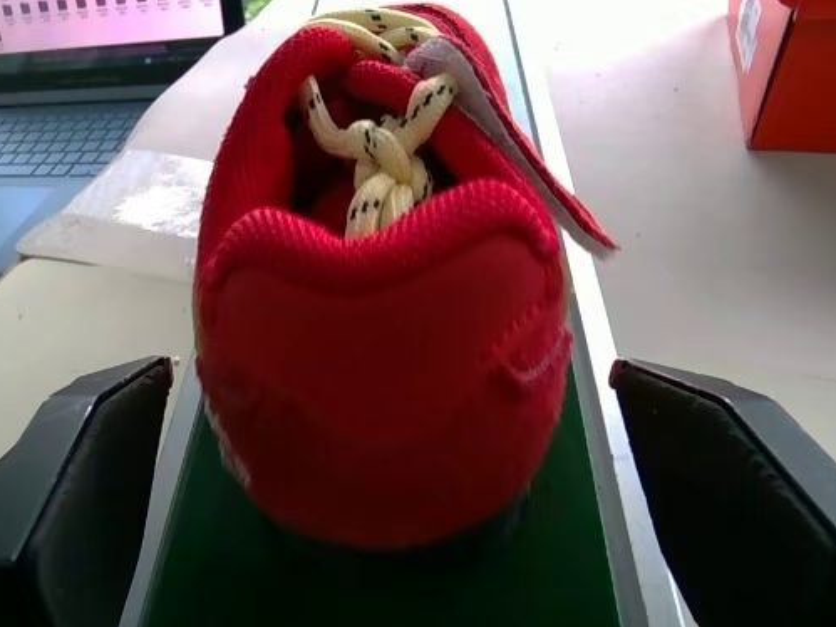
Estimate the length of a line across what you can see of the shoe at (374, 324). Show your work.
Physical size ≈ 7.5 cm
Edges: (306, 535), (471, 28)
Apparent size = √((471 − 306)² + (535 − 28)²) = 533 px
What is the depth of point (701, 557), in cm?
7.6
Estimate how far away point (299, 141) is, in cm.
8.8
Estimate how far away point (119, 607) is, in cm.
7.6
